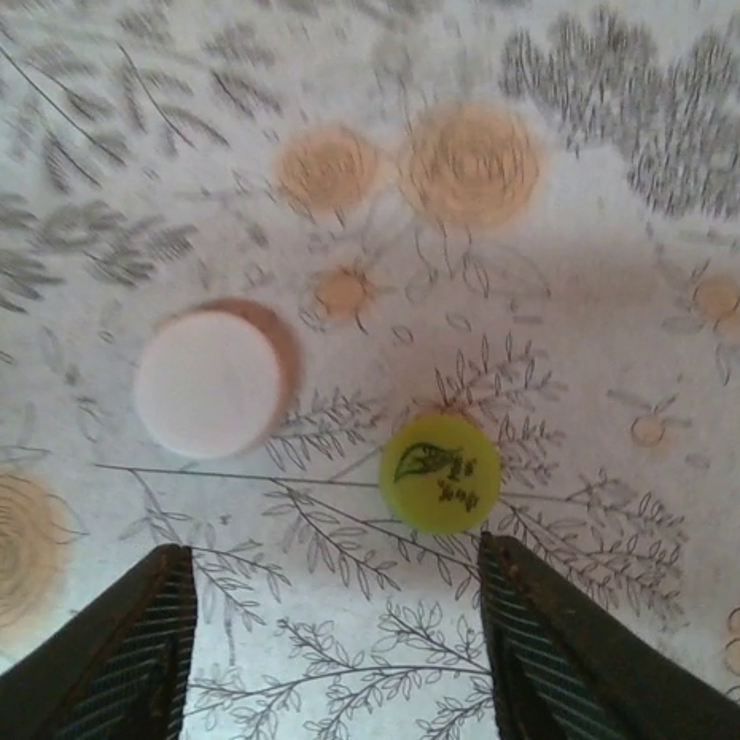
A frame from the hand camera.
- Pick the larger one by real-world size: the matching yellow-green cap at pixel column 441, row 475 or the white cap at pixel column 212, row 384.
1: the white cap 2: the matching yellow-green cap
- 1
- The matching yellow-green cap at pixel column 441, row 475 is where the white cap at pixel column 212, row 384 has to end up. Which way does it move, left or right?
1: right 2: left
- 1
